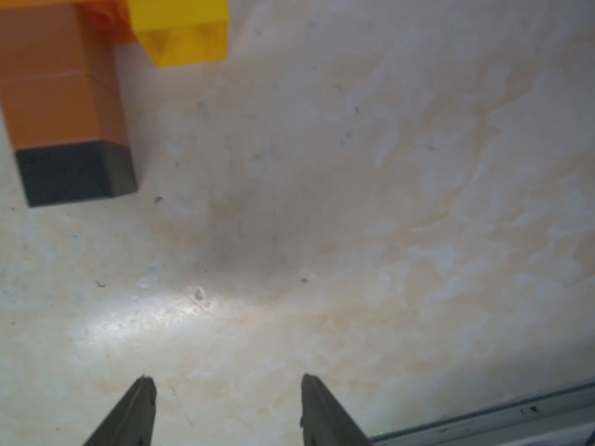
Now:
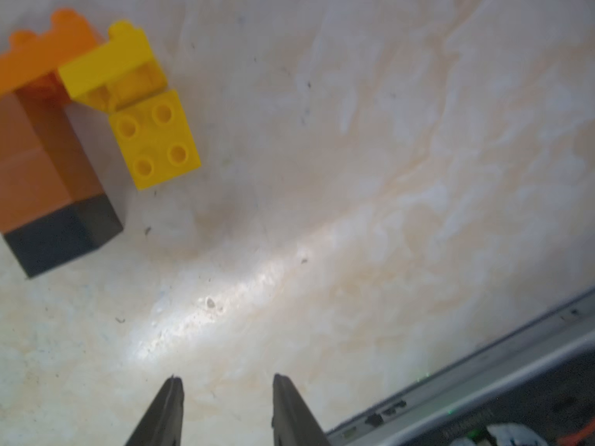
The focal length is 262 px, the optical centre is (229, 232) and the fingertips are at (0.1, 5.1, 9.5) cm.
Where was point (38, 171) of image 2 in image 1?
[74, 96]
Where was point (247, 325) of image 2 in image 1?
[229, 328]
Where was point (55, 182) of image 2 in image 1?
[88, 114]
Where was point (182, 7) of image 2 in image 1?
out of view
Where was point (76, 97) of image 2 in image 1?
[138, 32]
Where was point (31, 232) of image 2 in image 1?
[47, 158]
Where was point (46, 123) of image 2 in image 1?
[94, 52]
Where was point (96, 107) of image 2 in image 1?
[149, 54]
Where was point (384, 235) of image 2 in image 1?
[386, 279]
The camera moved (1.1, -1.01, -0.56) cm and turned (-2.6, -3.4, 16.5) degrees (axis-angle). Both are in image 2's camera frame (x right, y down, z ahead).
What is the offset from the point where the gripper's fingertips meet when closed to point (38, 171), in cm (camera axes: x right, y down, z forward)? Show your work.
In image 1: (74, 96)
Lens distortion: small, but non-square pixels can throw off triangulation
Depth ≈ 9.2 cm
Right of the camera ≈ -6.7 cm
Down from the camera ≈ -2.0 cm
Offset = (right, down, depth) - fingertips = (-6.7, -2.0, 9.2) - (0.1, 5.1, 9.5) = (-6.8, -7.1, -0.3) cm
Between the fingers? no
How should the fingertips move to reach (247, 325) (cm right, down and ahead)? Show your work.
In image 1: (229, 328)
Lens distortion: small, but non-square pixels can throw off triangulation
Depth ≈ 14.9 cm
Right of the camera ≈ 1.0 cm
Down from the camera ≈ 4.9 cm
Offset = (right, down, depth) - fingertips = (1.0, 4.9, 14.9) - (0.1, 5.1, 9.5) = (0.9, -0.2, 5.4) cm
Between the fingers? no
